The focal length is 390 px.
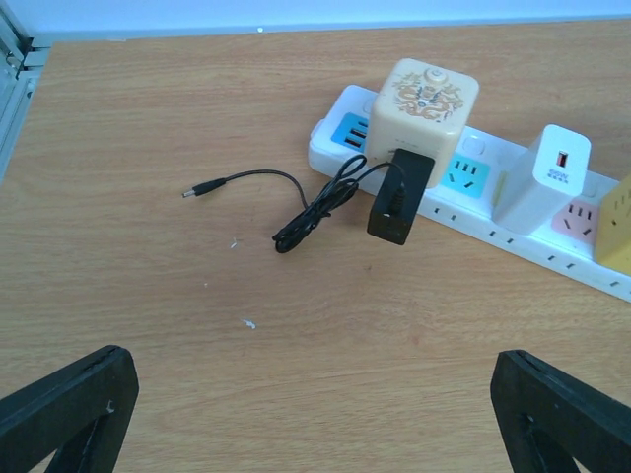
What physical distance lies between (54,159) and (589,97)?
48.5 centimetres

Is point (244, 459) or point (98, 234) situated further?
point (98, 234)

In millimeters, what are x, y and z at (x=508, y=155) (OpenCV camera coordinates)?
(147, -59, 287)

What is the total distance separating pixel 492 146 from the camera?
29.1cm

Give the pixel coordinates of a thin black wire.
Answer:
[312,216]

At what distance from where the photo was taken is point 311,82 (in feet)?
1.21

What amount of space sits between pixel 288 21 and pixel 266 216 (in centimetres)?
25.3

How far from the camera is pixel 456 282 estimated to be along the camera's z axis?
0.898ft

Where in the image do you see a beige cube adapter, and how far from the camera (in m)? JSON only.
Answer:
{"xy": [424, 103], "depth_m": 0.231}

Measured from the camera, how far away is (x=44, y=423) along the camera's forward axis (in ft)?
0.21

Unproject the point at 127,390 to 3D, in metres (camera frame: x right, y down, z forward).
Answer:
(-0.044, 0.038, 0.091)

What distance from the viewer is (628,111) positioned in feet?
1.16

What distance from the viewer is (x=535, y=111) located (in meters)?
0.35

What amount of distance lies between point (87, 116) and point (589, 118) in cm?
45.5

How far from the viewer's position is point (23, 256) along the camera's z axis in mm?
278

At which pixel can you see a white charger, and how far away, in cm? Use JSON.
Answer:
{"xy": [547, 181], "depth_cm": 21.6}

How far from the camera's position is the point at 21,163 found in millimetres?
318

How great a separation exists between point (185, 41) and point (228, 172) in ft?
0.58

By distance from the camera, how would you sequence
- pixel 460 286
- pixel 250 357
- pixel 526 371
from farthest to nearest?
pixel 460 286 → pixel 250 357 → pixel 526 371

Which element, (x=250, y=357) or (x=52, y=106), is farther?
(x=52, y=106)

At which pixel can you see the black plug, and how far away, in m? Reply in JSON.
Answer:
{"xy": [399, 197], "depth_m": 0.225}

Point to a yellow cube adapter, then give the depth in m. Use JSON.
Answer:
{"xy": [620, 232], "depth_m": 0.235}
